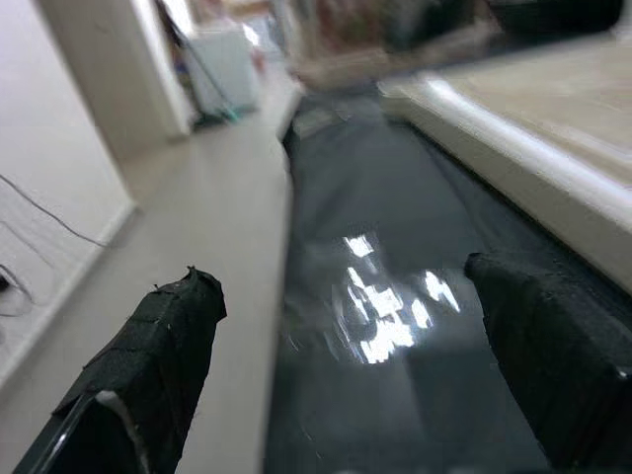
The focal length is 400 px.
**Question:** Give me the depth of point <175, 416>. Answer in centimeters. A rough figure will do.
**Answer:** 8 centimeters

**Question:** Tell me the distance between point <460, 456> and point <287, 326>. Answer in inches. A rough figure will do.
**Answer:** 4 inches

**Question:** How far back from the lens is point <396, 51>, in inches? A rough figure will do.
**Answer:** 40 inches

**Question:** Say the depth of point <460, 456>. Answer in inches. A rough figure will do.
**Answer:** 6 inches

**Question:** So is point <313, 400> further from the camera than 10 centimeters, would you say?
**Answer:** yes

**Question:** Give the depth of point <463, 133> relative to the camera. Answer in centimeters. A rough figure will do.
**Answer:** 37 centimeters

